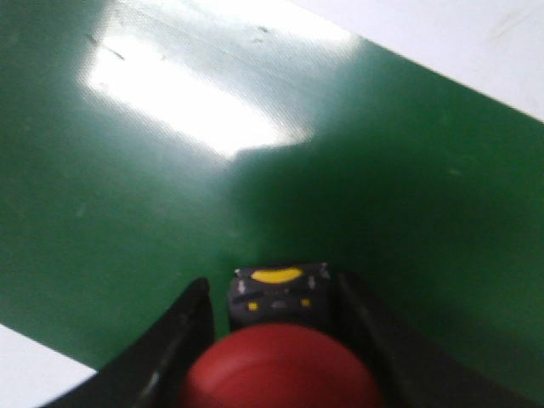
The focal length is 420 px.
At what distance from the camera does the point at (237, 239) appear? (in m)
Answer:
Around 0.150 m.
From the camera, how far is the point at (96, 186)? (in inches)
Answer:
Around 5.9 in.
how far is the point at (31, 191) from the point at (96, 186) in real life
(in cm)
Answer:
Straight line: 2.4 cm.
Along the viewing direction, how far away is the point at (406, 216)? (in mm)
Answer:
Depth: 146 mm.
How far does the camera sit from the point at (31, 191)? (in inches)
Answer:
Maybe 6.0 in.
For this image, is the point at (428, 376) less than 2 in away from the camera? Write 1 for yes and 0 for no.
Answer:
0
